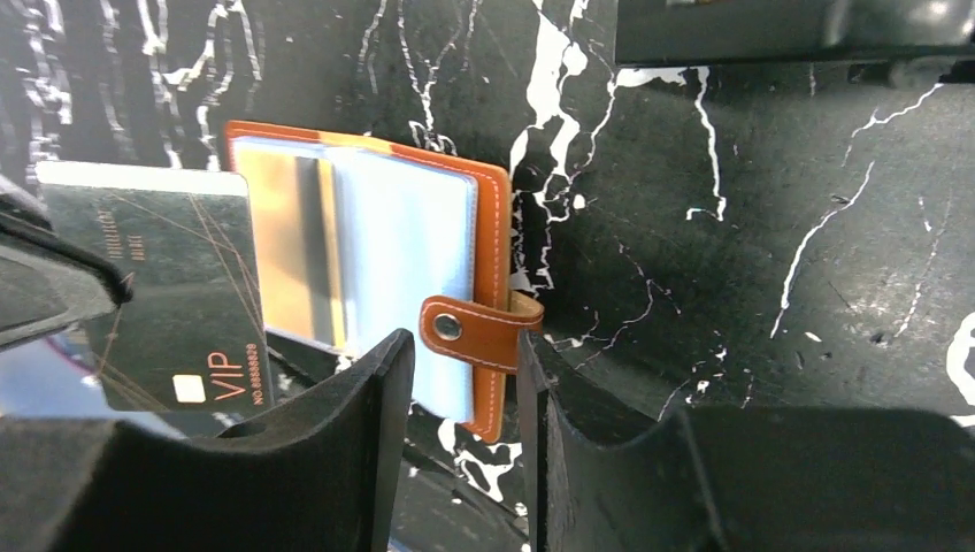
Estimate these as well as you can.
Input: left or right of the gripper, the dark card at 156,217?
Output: Confirmed: left.
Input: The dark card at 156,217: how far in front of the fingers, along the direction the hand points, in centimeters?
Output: The dark card at 156,217: 2.2 cm.
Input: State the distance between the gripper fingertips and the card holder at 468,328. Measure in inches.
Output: The fingertips are 0.3 in from the card holder at 468,328.
